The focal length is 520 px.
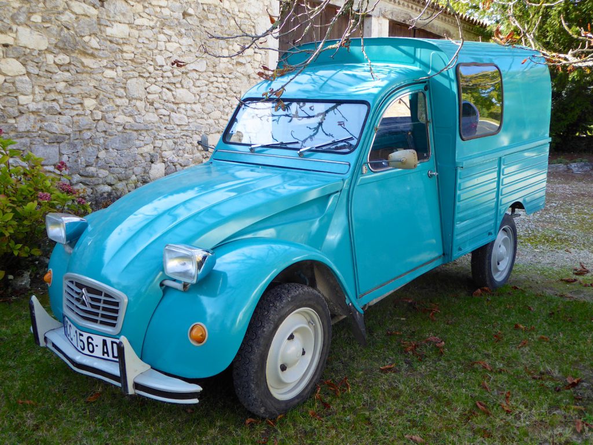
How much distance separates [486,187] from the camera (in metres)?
4.57

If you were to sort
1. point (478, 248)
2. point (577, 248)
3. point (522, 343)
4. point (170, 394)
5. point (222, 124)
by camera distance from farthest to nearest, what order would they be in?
point (222, 124) > point (577, 248) > point (478, 248) > point (522, 343) > point (170, 394)

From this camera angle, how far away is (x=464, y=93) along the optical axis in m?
4.15

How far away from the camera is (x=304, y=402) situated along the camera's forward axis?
3.18 metres

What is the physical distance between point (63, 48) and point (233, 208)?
5.09m

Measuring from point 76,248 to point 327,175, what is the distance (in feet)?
5.32

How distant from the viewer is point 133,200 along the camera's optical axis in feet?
11.2

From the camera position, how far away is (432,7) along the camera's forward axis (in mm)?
14117

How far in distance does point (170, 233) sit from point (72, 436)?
1227 millimetres

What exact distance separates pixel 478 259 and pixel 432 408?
2.19 m

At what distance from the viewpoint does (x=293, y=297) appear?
2881 millimetres

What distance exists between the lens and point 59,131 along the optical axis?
6902 mm

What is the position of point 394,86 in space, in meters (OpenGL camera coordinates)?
(0.70, 0.97, -3.72)

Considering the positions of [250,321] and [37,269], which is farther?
[37,269]

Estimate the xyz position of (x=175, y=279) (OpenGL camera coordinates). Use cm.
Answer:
(-63, -30, -271)

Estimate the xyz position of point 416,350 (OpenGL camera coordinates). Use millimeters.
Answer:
(881, -941, -3836)

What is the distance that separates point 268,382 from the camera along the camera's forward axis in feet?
9.42

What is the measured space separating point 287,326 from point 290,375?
12.3 inches

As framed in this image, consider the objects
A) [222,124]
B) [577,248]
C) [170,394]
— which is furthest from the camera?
[222,124]

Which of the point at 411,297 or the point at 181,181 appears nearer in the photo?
the point at 181,181

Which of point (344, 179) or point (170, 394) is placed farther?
point (344, 179)

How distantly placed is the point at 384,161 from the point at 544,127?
2667mm

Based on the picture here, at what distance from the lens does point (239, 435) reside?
285cm
